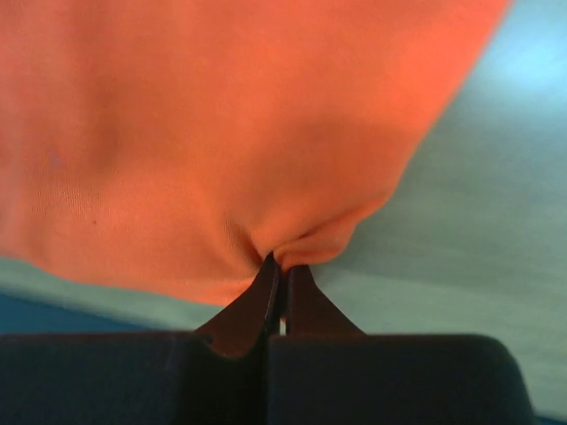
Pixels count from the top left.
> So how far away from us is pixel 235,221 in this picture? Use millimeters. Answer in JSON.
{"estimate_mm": 137}
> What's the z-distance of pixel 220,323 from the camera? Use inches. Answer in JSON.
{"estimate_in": 3.4}
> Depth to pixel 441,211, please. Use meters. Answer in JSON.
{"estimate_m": 0.125}
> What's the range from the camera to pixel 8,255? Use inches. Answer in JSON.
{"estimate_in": 6.6}
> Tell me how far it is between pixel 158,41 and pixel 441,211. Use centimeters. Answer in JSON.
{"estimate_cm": 9.6}
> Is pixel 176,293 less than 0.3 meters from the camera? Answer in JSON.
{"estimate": true}
